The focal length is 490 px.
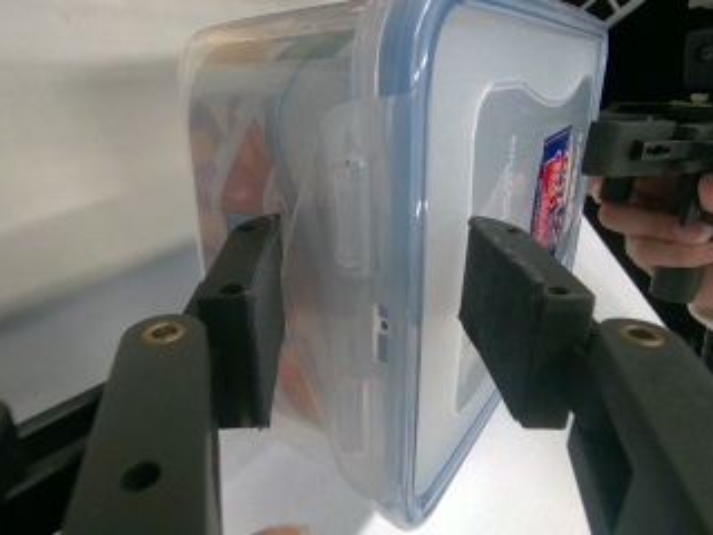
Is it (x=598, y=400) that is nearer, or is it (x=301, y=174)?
(x=598, y=400)

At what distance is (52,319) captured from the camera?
0.450ft

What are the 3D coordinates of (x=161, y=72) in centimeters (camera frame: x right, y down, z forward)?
(-8.1, -8.1, 19.8)

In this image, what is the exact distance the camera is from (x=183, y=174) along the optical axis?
18.5cm

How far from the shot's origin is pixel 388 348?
0.10 meters

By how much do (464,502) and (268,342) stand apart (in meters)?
0.17

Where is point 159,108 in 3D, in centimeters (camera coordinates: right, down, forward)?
(-7.8, -6.3, 18.9)

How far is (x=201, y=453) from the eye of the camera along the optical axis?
0.170 feet

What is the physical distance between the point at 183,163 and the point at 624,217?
9.49 inches

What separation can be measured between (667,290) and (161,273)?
28.2cm

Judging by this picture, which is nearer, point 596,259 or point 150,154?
point 150,154

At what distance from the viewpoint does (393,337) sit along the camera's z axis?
99 mm

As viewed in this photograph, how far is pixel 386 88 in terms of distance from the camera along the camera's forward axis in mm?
86

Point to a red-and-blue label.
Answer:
(551, 188)

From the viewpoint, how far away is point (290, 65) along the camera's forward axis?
10.0 centimetres

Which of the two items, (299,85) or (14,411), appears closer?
(299,85)

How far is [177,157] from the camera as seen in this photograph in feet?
0.61

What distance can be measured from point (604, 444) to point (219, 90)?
10.8 cm
